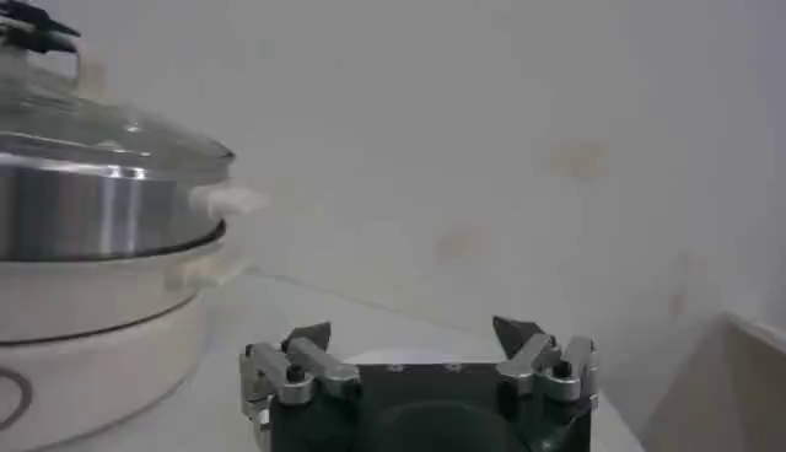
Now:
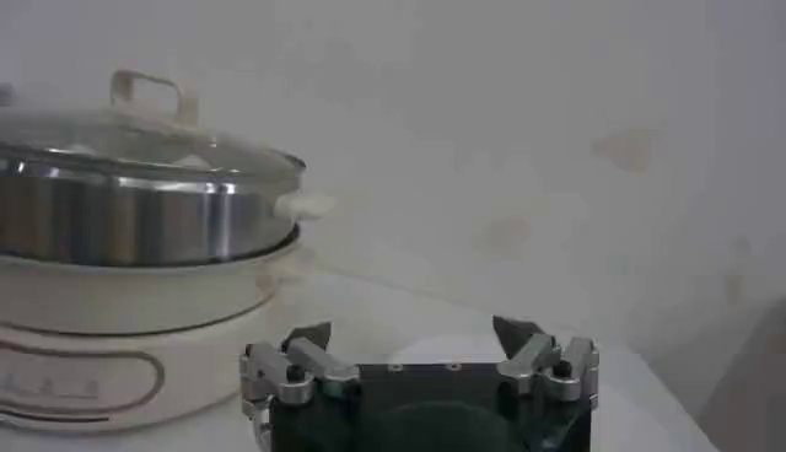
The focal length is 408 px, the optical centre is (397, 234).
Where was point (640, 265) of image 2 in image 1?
[589, 283]
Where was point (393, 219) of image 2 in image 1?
[343, 226]
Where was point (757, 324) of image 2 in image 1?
[696, 345]
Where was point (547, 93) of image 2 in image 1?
[503, 106]
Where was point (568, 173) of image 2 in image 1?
[521, 187]
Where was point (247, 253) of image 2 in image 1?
[156, 250]
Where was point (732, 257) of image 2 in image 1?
[675, 278]
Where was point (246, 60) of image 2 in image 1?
[194, 50]
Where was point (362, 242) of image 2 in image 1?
[310, 249]
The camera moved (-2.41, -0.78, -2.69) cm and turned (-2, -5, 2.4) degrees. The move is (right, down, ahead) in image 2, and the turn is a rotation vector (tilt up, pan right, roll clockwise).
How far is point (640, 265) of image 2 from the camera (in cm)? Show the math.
Match in image 1: (589, 283)
Lens distortion: small
Without the rotation = (589, 283) rotated by (2, 5, -2.4) degrees = (635, 261)
Disparity in x = 635 - 640 = -5 px, too small to triangulate
Depth ~ 65.9 cm
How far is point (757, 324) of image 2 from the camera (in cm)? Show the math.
Match in image 1: (696, 345)
Lens distortion: small
Without the rotation = (696, 345) rotated by (2, 5, -2.4) degrees = (756, 323)
Disparity in x = 756 - 757 = -1 px, too small to triangulate
Depth ~ 65.1 cm
